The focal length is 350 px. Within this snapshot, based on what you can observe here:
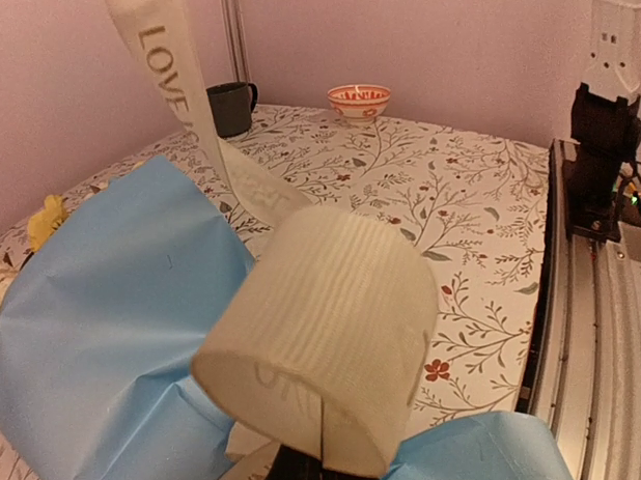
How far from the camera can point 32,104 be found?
43.7cm

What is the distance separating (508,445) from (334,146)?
48.6 cm

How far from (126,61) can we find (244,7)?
0.327m

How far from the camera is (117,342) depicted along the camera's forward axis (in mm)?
151

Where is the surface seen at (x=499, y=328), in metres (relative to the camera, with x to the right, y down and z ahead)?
(0.136, 0.068, 0.241)

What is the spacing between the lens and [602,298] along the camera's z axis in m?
0.243

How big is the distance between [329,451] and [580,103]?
0.409 metres

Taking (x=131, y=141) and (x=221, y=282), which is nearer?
(x=221, y=282)

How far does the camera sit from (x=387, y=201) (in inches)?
15.59

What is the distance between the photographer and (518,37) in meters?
0.471

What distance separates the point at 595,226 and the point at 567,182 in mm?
94

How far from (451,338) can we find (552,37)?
542mm

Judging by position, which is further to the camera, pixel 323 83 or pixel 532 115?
pixel 323 83

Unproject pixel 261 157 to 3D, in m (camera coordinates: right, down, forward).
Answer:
(-0.090, -0.128, 0.530)

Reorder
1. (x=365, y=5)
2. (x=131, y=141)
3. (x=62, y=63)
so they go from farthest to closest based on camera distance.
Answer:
1. (x=131, y=141)
2. (x=365, y=5)
3. (x=62, y=63)

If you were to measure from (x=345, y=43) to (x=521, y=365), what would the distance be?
2.187ft

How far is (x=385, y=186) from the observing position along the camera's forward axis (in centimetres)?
42.7

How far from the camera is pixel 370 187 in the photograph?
427 mm

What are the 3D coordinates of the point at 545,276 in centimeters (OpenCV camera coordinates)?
(21.0, 3.5, 28.4)

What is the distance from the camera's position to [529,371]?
21.0 cm

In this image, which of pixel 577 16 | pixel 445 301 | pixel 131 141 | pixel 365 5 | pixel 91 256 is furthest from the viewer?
pixel 131 141

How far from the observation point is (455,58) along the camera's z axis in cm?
55.3

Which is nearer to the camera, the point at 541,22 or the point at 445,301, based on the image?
the point at 445,301
